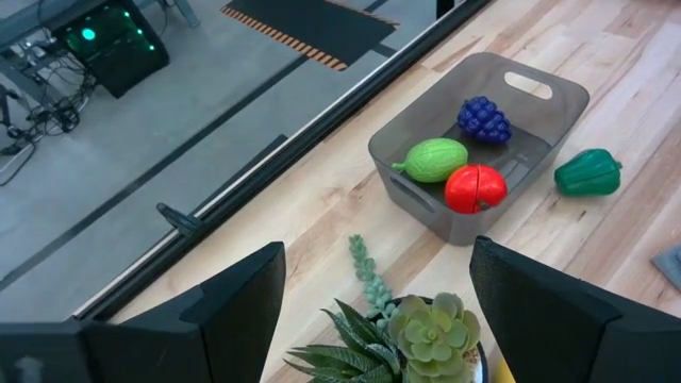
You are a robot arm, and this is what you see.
### In a 180-degree rotated copy of this photo, is the gripper to the left of the dark green pepper at (587, 177)?
No

### Rotate this picture by 180°. Which side is the dark green pepper at (587, 177) on relative to the potted plant, left or right?
Left

